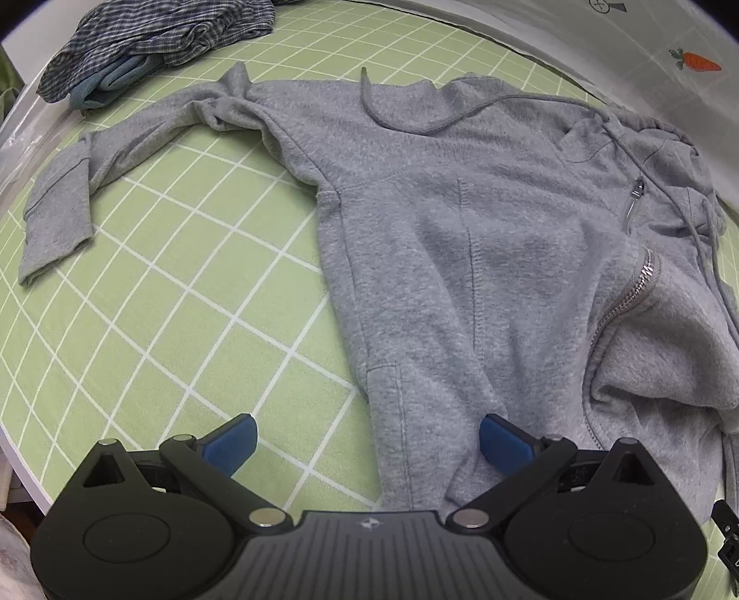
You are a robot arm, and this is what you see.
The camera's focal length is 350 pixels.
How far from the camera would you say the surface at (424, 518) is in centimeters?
6.0 cm.

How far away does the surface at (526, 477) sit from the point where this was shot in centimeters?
7.2 cm.

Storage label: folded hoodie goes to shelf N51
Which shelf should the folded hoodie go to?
Shelf N51

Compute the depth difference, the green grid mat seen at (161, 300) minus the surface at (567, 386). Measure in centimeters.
4.8 cm.

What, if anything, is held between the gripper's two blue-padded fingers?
Nothing is gripped; the fingers are open, with the right one up against the grey fabric.

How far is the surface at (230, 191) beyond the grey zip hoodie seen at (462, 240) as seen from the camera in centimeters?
2.9 cm.

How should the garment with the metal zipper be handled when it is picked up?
Grip a fold of the soft fabric and lift slowly, keeping the zipper and cord from snagging.

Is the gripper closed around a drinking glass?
No, it isn't.

